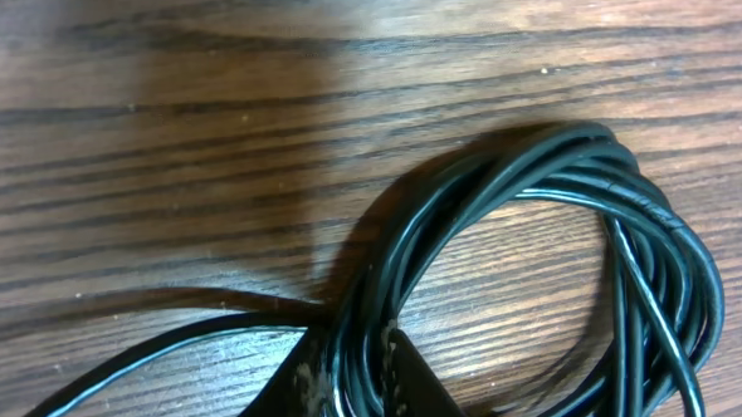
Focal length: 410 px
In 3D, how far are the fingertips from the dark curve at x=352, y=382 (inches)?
0.6 in
